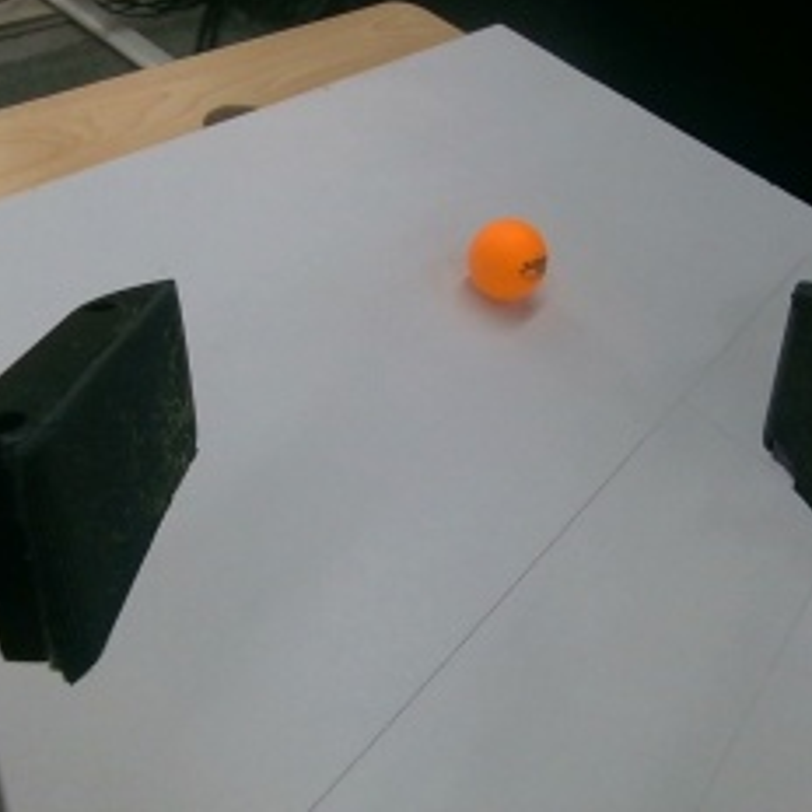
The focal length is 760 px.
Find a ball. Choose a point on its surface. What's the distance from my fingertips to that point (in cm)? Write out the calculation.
Where the fingertips would meet: pixel (467, 359), depth ~ 10.8 cm
Ball: pixel (505, 257), depth ~ 36.6 cm
Ahead = object depth - fingertip depth = 36.6 - 10.8 = 25.8 cm
Right of the fingertips ~ 3.0 cm
Down from the fingertips ~ -6.0 cm
Distance = sqrt(ahead**2 + right**2 + down**2) = sqrt(25.8**2 + 3.0**2 + (-6.0)**2) = 26.7 cm
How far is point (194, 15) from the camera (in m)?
1.95
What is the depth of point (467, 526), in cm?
30.0
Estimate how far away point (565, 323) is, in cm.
39.3
